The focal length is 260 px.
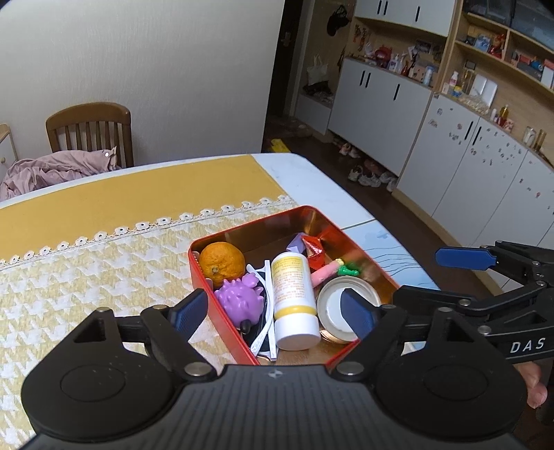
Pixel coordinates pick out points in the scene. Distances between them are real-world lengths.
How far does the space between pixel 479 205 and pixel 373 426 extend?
194.9 centimetres

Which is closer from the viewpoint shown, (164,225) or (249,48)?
(164,225)

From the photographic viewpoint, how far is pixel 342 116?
2.314 meters

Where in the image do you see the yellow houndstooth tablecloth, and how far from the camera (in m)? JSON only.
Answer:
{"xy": [86, 277], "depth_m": 0.277}

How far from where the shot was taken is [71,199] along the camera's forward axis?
1.234ft

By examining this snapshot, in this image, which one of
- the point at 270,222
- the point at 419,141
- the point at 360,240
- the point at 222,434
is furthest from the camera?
the point at 419,141

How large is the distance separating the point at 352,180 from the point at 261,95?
1.200m

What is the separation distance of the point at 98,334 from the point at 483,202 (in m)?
1.981

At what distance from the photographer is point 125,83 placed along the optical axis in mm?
823

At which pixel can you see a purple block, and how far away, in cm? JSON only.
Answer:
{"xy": [295, 242], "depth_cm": 35.8}

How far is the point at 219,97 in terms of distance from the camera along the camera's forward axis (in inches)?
43.09

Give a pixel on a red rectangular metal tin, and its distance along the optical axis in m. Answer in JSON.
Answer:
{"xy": [324, 221], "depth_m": 0.347}

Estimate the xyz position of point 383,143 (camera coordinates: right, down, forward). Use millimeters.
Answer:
(930, -748, 1995)

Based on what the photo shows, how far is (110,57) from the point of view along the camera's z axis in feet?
2.327

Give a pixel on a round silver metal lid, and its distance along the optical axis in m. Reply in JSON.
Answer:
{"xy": [330, 308], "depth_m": 0.271}

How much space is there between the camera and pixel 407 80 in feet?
5.203

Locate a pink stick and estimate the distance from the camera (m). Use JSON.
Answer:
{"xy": [323, 273], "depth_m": 0.303}

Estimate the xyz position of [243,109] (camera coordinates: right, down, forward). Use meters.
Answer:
(-0.158, -0.606, 1.196)

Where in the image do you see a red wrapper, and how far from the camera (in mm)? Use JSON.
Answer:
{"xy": [313, 243], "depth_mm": 350}

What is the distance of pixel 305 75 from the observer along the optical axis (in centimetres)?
264.9

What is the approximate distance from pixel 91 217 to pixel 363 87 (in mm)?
2322

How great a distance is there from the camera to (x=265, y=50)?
102.0cm

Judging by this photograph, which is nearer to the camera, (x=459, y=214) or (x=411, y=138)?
(x=459, y=214)
